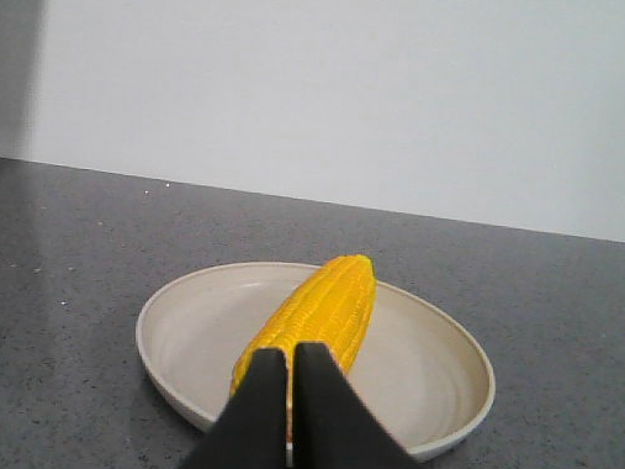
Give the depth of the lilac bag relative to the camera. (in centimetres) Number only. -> Can't see any lilac bag
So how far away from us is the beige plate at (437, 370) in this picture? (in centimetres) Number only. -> 36.1
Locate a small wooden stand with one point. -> Not found
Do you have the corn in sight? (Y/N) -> Y
